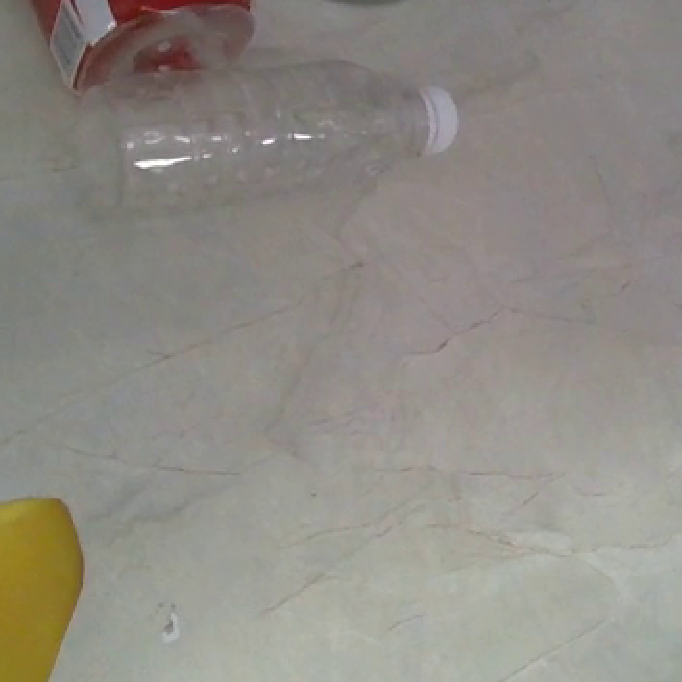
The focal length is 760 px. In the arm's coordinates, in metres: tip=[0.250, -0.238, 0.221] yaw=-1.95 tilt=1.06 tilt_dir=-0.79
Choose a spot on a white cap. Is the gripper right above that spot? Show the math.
White cap: at (442, 108)
Where the gripper would land: (84, 599)
Error right in the picture ≈ 0.099 m
Error up in the picture ≈ 0.202 m
Picture right, in the arm's axes = (cos(yaw), sin(yaw)) = (cos(-1.95), sin(-1.95)) = (-0.370, -0.929)
Picture up, in the arm's axes = (-sin(yaw), cos(yaw)) = (0.929, -0.370)
Move = error right × picture right + error up × picture up = 0.099 × (-0.370, -0.929) + 0.202 × (0.929, -0.370) = (0.151, -0.167) m
Target = tip + move = (0.250, -0.238) + (0.151, -0.167) = (0.401, -0.405) m
Length of the move = √(0.151² + (-0.167)²) = 0.225 m
Lined up (within 0.02 m)? 0.225 ≥ 0.02, so no
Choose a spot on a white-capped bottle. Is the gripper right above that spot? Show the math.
White-capped bottle: at (173, 141)
Where the gripper would land: (84, 599)
Error right in the picture ≈ -0.011 m, ignoring height (the point only appears right of the landing spot because of the viewpoint)
Error up in the picture ≈ 0.143 m
Picture right, in the arm's axes = (cos(yaw), sin(yaw)) = (cos(-1.95), sin(-1.95)) = (-0.370, -0.929)
Picture up, in the arm's axes = (-sin(yaw), cos(yaw)) = (0.929, -0.370)
Move = error right × picture right + error up × picture up = -0.011 × (-0.370, -0.929) + 0.143 × (0.929, -0.370) = (0.137, -0.043) m
Target = tip + move = (0.250, -0.238) + (0.137, -0.043) = (0.387, -0.281) m
Length of the move = √(0.137² + (-0.043)²) = 0.144 m
Lined up (within 0.02 m)? 0.144 ≥ 0.02, so no
